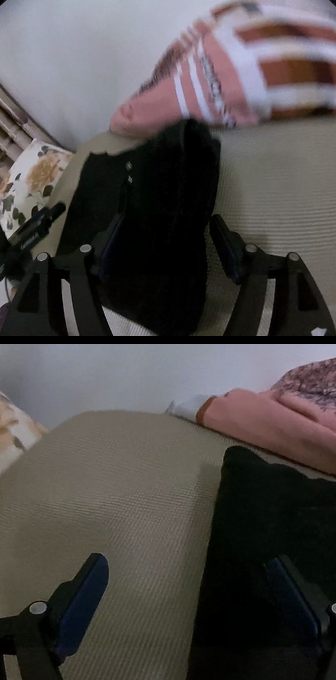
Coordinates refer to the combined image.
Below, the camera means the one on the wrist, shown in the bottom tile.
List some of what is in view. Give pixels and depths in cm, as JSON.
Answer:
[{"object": "beige ribbed bed cover", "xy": [89, 506], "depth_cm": 23.7}]

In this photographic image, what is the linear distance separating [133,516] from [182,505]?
4.6 cm

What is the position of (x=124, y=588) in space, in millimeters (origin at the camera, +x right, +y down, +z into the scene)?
(-32, 56, 177)

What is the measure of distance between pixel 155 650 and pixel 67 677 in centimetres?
6.3

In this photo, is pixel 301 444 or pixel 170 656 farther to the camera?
pixel 301 444

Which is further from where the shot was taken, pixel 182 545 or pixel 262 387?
pixel 262 387

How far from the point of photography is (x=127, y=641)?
0.489 feet

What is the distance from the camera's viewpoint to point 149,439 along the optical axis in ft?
1.043

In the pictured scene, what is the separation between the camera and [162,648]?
14.5 cm

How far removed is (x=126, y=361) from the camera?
0.422 m

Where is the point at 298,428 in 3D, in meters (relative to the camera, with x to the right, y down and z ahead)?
(0.144, -0.091, 0.240)

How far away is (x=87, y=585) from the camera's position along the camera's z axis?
3.67 inches

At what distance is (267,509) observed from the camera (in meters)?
0.174

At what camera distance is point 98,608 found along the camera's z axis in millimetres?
166

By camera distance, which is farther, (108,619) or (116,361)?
(116,361)

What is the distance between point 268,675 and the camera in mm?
102

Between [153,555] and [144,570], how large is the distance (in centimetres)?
1.6

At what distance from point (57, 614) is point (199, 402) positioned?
34.2 cm
